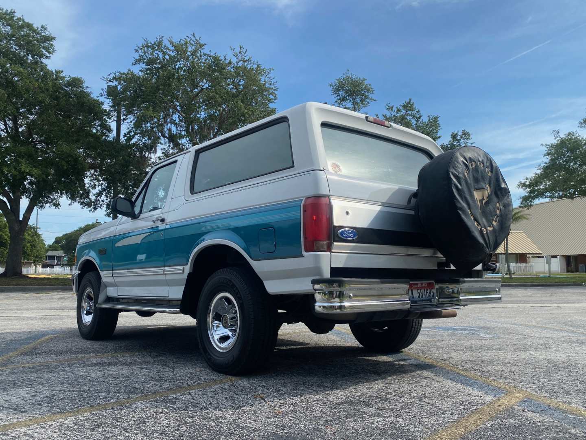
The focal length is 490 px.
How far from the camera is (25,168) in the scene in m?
21.3

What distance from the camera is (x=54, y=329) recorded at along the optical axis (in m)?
7.93

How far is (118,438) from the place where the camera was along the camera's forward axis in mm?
2828

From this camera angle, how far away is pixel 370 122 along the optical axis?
4.92 meters

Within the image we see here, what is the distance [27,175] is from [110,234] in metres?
18.6

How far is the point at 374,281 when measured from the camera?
383cm

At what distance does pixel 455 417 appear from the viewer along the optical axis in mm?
3209

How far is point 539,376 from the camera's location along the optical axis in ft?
14.5

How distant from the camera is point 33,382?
13.7ft

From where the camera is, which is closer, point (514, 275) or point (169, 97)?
point (169, 97)

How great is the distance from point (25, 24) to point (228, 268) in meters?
27.8

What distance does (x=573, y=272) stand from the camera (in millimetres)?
52812

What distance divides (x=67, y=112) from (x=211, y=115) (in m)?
7.49

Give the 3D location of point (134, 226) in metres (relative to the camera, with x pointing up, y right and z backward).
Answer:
(-0.08, -1.98, -6.16)

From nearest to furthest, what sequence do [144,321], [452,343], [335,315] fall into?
1. [335,315]
2. [452,343]
3. [144,321]

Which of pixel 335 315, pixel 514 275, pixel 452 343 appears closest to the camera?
pixel 335 315

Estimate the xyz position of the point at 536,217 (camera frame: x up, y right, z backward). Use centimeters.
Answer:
(29, 3203, -6519)

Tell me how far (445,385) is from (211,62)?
2429 cm

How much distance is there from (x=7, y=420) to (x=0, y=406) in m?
0.37

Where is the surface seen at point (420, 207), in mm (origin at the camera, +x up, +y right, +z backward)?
(103, 1095, -4246)

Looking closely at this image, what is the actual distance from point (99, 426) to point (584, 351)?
525 cm

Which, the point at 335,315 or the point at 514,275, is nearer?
the point at 335,315

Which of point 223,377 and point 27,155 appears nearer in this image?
point 223,377
